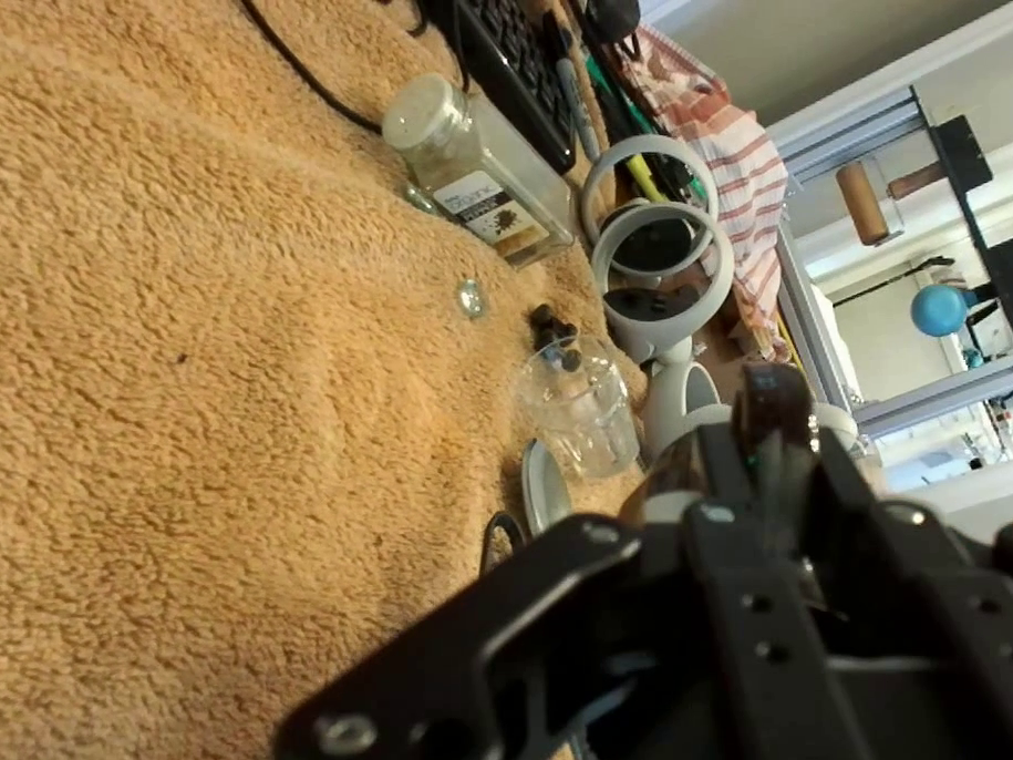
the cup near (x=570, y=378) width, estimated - 5.1 cm.
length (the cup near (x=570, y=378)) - 7.4 cm.
